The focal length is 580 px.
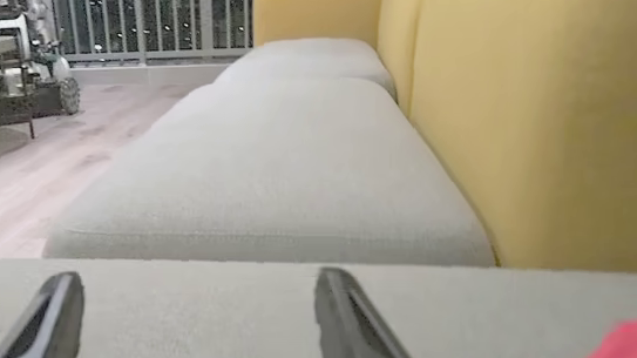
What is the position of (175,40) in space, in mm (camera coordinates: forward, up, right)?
(4121, 992, -1017)

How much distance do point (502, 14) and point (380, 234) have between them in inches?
13.49

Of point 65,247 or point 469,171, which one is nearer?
point 65,247

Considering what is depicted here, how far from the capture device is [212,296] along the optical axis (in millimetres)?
434

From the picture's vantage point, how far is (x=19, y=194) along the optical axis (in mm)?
1781

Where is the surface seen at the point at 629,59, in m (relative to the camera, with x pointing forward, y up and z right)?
(0.604, 0.106, 0.276)

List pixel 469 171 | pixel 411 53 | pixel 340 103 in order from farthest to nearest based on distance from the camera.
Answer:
1. pixel 411 53
2. pixel 340 103
3. pixel 469 171

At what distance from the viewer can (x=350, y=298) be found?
0.328ft

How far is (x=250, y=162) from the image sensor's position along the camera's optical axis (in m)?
0.83

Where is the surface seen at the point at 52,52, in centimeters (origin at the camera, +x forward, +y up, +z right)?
(304.1, 71.3, -145.4)

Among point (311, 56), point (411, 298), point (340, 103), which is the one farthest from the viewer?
point (311, 56)

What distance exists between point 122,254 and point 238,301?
293mm

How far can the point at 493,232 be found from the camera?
765mm

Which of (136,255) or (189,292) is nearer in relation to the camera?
(189,292)

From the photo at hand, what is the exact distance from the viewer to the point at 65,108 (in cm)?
301.4

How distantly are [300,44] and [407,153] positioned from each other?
1.83 m

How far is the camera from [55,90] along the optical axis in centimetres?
299.8

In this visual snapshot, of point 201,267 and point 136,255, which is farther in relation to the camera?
point 136,255

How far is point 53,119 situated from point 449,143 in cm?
248.3

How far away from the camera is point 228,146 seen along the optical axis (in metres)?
0.92

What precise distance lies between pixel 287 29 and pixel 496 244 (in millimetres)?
2411

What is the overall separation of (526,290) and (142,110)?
289.8 cm

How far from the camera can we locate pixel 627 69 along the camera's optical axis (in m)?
0.61
